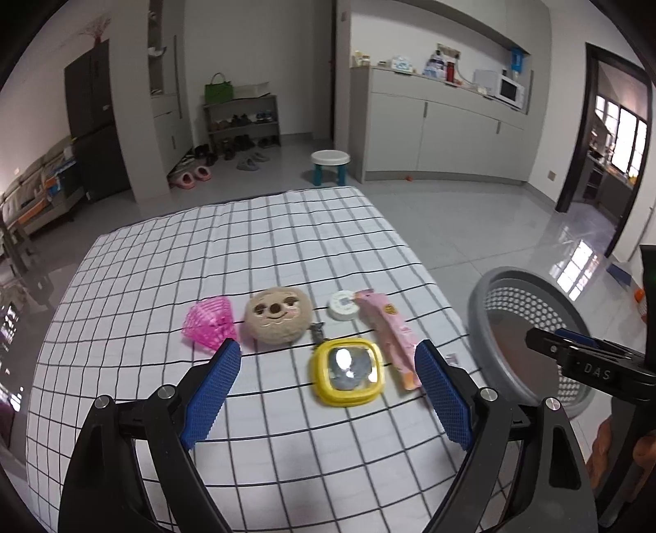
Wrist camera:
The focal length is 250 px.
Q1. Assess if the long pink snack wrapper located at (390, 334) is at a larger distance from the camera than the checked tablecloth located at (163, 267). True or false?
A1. false

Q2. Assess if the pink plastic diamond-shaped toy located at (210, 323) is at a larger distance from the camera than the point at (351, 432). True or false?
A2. true

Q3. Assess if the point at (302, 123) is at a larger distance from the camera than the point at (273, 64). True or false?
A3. true

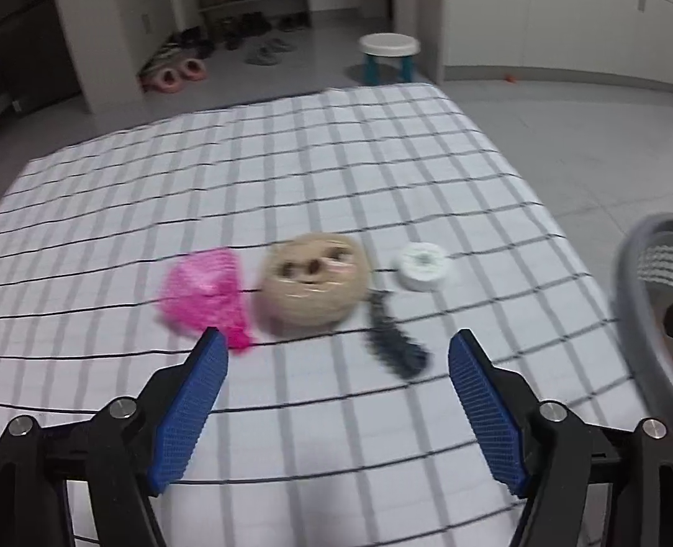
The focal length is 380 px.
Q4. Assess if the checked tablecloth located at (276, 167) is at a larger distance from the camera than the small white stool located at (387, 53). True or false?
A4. false

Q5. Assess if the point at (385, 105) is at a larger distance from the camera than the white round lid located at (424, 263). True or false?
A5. true

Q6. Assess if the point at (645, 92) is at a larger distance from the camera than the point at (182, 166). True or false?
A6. true

